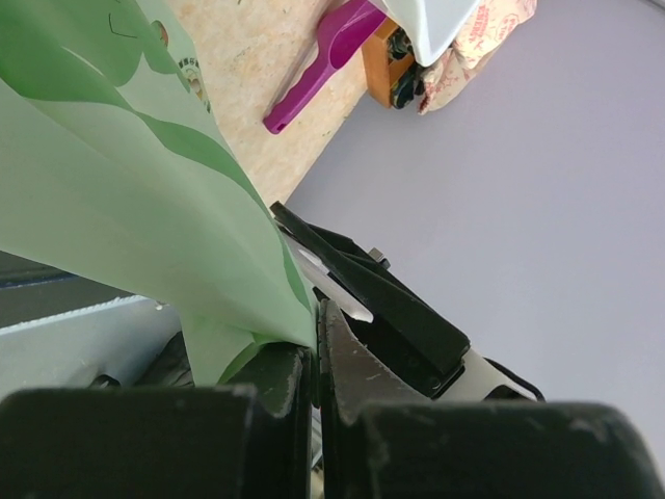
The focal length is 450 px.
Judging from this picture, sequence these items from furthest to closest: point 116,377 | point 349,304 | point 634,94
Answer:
1. point 634,94
2. point 116,377
3. point 349,304

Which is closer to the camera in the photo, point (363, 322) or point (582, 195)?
point (363, 322)

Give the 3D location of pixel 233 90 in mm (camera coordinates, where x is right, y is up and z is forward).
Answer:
(-107, 171, 480)

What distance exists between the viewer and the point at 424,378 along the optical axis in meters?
0.241

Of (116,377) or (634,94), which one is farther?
(634,94)

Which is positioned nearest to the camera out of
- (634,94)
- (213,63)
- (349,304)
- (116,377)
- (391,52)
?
(349,304)

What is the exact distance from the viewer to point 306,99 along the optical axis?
21.97 inches

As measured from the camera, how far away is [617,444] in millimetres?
32

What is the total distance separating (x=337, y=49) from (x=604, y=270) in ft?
2.103

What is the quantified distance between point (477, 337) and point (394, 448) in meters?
0.922

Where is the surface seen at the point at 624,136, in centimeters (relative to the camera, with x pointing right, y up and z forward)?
(52.4, 20.2, 81.6)

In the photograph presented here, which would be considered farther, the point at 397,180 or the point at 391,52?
the point at 397,180

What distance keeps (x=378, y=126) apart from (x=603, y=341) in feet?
1.933

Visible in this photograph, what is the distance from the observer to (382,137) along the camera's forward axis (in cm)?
91.4

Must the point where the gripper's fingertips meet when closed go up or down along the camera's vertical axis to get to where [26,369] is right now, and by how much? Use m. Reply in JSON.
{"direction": "down", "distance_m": 0.116}

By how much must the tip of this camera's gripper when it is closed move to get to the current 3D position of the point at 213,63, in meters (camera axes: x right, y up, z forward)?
(-0.108, 0.196, 0.272)

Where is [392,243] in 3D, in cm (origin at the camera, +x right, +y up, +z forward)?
(12.1, 1.2, 92.5)

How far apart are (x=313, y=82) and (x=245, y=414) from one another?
1.823 ft

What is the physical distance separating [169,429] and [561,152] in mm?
940

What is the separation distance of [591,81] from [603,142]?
11.3 centimetres

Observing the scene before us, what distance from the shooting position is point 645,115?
0.806m

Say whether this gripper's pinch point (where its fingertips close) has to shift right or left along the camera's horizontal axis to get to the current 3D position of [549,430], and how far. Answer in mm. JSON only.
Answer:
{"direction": "right", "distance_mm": 21}

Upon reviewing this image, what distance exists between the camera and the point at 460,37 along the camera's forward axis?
2.113ft

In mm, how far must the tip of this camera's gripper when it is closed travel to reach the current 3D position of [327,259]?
88

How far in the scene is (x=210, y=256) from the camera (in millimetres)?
105

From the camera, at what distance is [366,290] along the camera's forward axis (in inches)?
9.43

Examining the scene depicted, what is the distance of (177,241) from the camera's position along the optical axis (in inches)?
4.07
